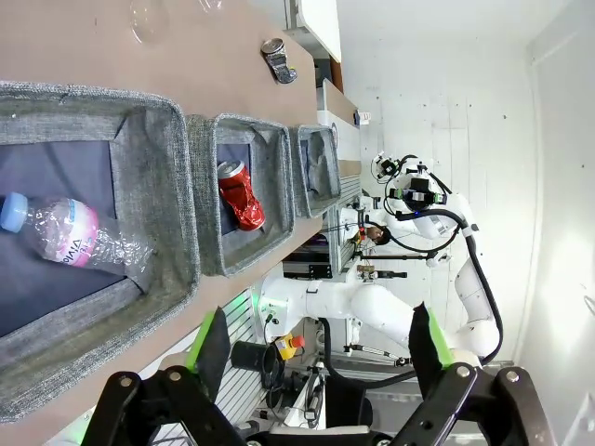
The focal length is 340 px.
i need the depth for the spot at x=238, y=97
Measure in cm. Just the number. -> 60.4
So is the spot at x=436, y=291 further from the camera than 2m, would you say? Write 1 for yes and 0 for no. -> 1
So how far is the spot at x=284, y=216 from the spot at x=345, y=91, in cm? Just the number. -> 340.2
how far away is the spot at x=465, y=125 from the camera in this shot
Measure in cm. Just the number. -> 321.9
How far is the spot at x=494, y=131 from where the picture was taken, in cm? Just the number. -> 310.8
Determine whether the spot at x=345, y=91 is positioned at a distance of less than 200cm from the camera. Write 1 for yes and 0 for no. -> 0
